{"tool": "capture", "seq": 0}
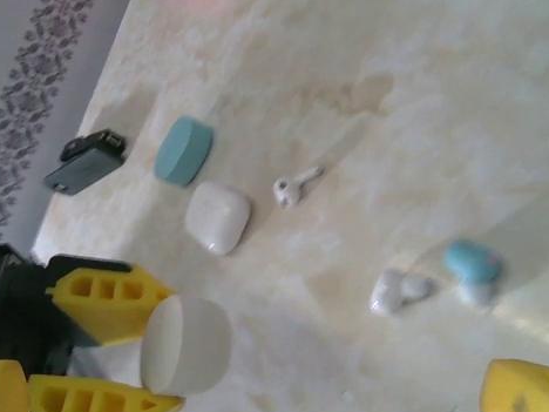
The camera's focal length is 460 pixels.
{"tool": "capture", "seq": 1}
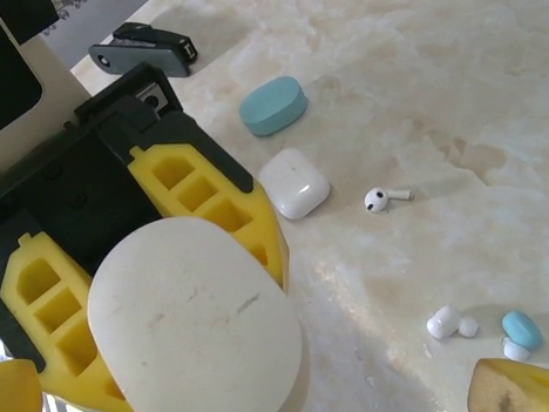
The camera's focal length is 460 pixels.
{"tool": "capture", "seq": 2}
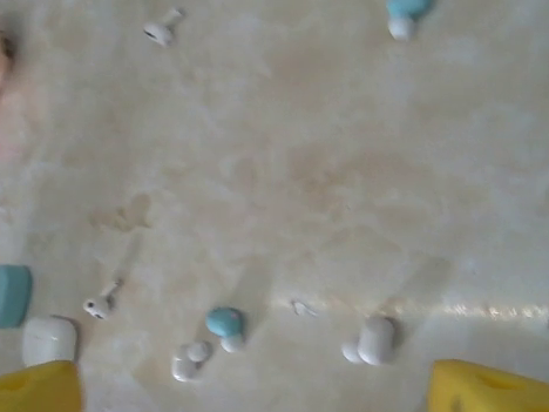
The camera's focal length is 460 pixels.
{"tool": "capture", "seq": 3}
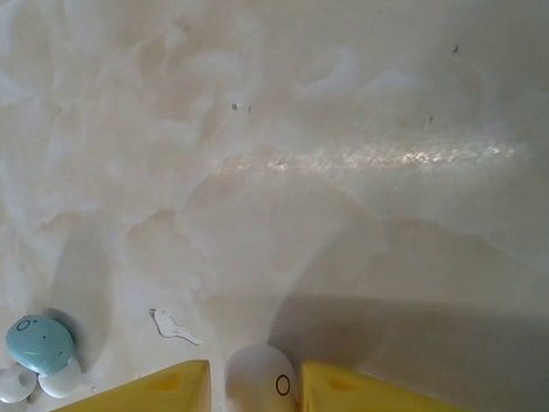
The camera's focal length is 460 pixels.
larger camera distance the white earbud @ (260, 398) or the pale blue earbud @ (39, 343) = the pale blue earbud
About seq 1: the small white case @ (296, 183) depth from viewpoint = 0.353 m
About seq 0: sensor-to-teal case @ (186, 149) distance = 0.369 m
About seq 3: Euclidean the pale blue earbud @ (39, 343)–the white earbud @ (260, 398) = 0.077 m
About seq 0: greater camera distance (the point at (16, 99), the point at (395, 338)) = the point at (16, 99)
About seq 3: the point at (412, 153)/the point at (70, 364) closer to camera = the point at (412, 153)
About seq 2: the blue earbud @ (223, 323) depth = 0.261 m
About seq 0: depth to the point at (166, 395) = 0.183 m
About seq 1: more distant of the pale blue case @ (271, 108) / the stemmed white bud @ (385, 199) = the pale blue case
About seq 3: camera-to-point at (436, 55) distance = 0.077 m
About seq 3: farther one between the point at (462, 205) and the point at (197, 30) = the point at (197, 30)
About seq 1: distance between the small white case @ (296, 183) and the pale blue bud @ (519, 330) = 0.174 m
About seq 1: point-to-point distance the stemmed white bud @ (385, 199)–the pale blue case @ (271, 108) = 0.135 m
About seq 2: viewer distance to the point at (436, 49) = 0.229 m
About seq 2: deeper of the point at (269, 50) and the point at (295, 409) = the point at (269, 50)
